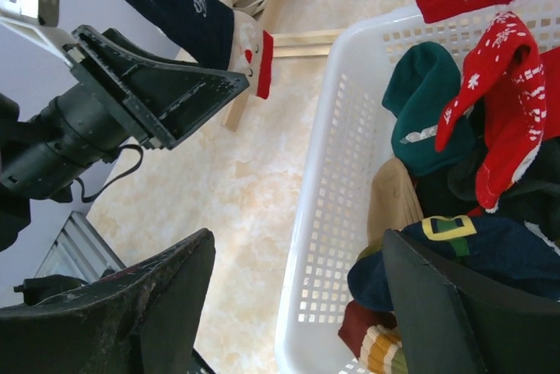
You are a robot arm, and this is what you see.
Prompt: For the red sock located at (504, 56) to be kept by the crop, which half of the frame should be trimmed off, left or right?
A: left
B: right
Response: A

Prompt: From the camera's view, which way should the gripper move to reach the red sock located at (504, 56): left or right?
A: right
B: left
Response: A

